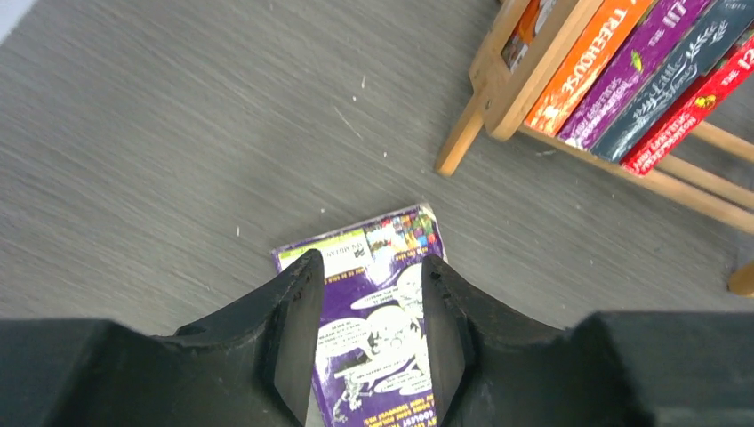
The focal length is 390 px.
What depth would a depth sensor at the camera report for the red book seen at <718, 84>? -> 8.4 inches.
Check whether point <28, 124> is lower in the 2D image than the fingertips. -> No.
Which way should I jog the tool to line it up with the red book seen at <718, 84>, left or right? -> Right.
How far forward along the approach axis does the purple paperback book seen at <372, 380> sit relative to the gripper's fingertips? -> 0.4 inches.
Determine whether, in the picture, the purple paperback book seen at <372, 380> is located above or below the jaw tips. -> Below.
